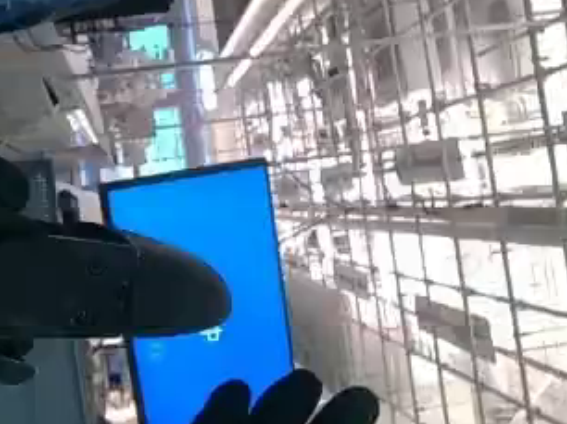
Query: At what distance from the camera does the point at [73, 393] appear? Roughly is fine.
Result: approx. 1.3 metres
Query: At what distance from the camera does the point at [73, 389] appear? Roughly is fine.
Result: approx. 1.3 metres
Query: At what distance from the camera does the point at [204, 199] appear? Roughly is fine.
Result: approx. 1.7 metres
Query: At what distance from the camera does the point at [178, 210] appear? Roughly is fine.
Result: approx. 1.7 metres
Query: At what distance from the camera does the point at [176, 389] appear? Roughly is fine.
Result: approx. 1.7 metres
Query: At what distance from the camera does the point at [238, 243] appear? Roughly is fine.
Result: approx. 1.7 metres
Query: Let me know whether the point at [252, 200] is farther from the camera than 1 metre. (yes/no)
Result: yes
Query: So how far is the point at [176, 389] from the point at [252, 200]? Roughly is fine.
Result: approx. 0.5 metres
